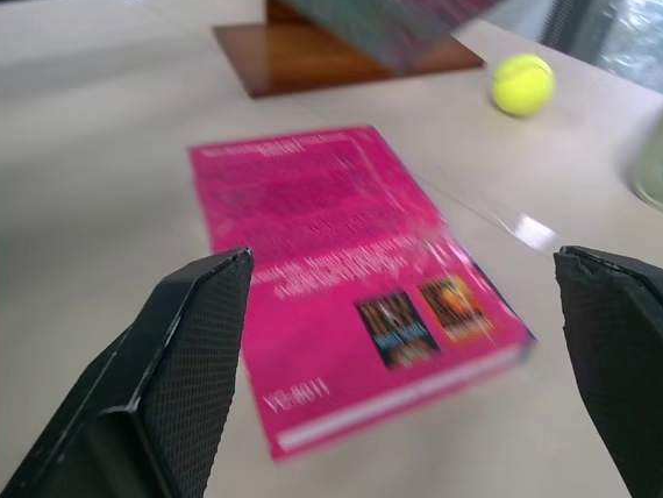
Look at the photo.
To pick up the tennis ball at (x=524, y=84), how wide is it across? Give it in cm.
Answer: Maybe 6.1 centimeters.
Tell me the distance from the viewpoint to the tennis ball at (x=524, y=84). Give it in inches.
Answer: Looks like 17.5 inches.
